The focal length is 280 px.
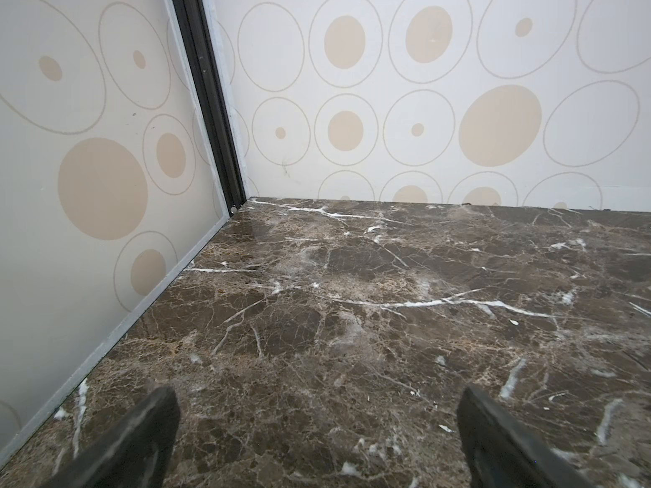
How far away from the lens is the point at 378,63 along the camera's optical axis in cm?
40.1

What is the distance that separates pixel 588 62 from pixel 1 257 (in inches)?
25.65

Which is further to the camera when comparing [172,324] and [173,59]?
[173,59]

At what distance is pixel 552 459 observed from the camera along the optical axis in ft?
0.21

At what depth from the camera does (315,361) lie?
0.776 ft

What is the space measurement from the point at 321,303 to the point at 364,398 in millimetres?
98

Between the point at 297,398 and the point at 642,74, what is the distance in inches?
20.93

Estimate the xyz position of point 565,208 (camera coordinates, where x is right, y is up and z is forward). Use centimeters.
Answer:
(34.0, 4.7, 40.7)

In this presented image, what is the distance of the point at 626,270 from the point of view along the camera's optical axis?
300mm

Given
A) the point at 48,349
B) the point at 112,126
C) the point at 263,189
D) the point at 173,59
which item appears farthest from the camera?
the point at 263,189

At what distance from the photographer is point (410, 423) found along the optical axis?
19.5 centimetres

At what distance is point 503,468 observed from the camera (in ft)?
0.25

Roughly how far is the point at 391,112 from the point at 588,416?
386mm

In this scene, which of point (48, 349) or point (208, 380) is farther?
point (48, 349)

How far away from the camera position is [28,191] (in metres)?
0.24

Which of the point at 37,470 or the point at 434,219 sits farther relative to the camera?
the point at 434,219

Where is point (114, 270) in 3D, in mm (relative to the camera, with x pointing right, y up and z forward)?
(-248, -29, 322)

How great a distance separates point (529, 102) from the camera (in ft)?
1.28

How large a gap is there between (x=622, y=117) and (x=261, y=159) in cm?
52.7

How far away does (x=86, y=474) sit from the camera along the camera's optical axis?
0.06 metres

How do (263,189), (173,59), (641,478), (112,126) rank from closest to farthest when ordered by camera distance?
(641,478), (112,126), (173,59), (263,189)

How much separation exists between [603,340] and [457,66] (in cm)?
33.9

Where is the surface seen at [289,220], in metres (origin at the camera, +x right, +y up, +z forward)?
(-0.056, 0.034, 0.429)
